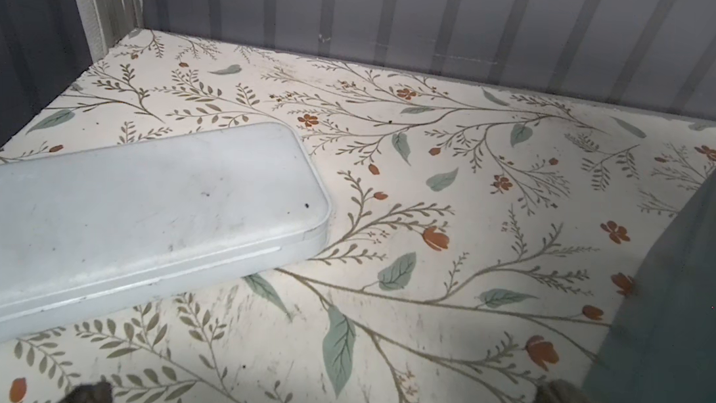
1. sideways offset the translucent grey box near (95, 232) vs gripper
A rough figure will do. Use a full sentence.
Compared with the fingertips, the translucent grey box sits off to the side by 104 millimeters left.
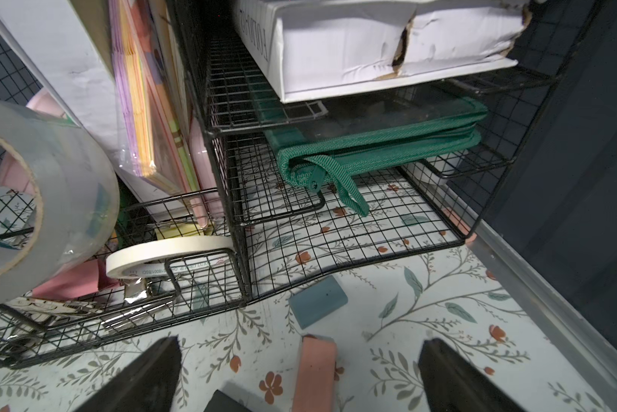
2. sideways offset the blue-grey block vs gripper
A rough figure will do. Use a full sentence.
Compared with the fingertips, the blue-grey block sits off to the side by 11 millimeters right.
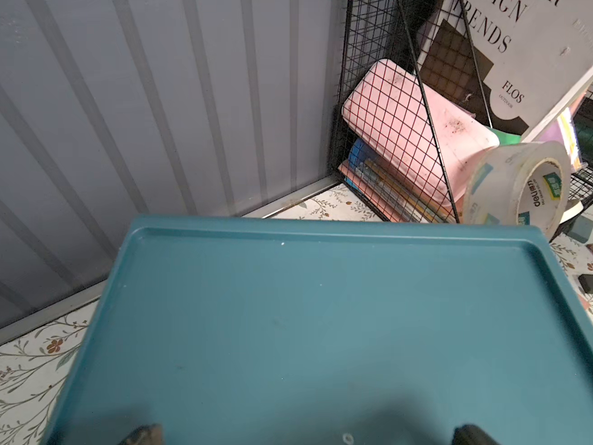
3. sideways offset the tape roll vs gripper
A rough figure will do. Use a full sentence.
Compared with the fingertips, the tape roll sits off to the side by 212 millimeters right.
